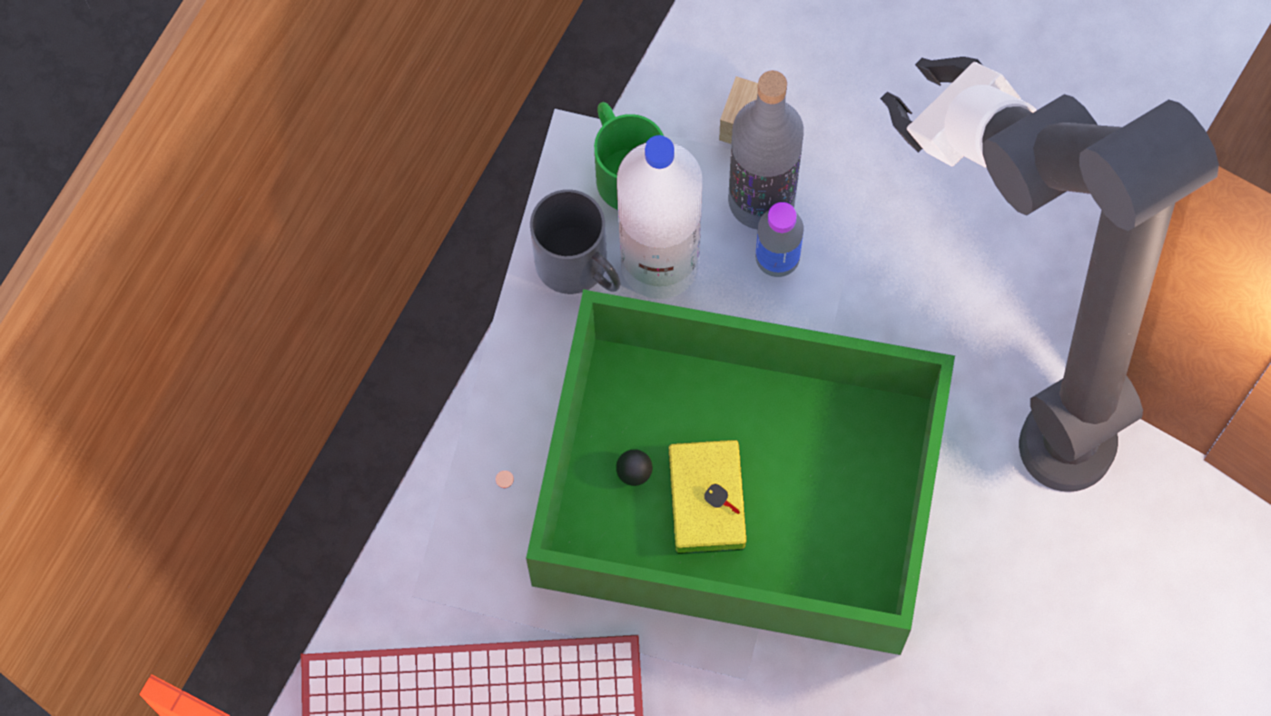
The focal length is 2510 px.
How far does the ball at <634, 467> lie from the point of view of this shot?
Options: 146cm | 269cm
269cm
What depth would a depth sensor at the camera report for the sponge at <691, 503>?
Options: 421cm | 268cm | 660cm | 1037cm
268cm
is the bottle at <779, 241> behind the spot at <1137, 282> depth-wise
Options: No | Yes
Yes
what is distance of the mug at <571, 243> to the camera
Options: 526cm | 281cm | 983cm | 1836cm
281cm
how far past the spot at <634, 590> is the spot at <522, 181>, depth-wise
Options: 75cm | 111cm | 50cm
111cm
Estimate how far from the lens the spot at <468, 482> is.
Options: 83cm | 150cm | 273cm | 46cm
273cm
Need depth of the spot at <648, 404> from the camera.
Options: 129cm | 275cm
275cm
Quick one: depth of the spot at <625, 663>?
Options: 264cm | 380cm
264cm
